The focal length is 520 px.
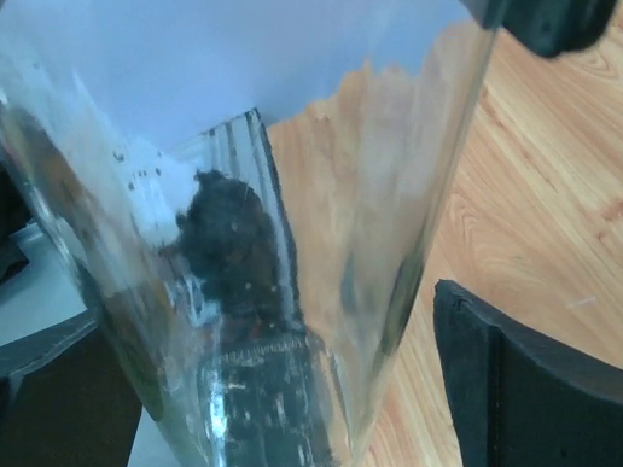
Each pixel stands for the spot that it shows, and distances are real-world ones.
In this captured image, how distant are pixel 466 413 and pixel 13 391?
92 mm

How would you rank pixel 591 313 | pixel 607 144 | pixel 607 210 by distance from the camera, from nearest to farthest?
pixel 591 313 → pixel 607 210 → pixel 607 144

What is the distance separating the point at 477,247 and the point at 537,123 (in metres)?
0.16

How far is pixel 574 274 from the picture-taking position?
418 millimetres

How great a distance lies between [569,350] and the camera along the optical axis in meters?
0.09

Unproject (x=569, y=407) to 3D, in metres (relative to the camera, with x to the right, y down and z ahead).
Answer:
(0.035, 0.024, 0.071)

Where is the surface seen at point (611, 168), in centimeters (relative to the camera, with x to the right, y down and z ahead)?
(27.2, -5.9, 46.3)

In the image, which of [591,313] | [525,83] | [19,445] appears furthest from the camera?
[525,83]

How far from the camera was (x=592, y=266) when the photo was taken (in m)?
0.42

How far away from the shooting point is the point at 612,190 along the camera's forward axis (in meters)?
0.45

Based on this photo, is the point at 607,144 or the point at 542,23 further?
the point at 607,144

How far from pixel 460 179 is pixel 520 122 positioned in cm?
9.2

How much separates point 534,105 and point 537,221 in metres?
0.15

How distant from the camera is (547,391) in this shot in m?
0.08

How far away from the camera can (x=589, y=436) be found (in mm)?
66

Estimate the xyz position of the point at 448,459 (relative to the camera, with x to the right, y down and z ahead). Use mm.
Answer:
(99, 163, 373)

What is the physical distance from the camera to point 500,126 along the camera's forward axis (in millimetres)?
543

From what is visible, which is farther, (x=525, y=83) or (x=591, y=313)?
(x=525, y=83)

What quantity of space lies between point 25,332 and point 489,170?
1.846 feet

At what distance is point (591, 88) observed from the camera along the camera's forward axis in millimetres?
527

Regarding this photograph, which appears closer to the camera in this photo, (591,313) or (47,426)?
(47,426)

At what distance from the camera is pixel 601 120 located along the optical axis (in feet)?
1.64

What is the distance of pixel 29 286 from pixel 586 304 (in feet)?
2.11
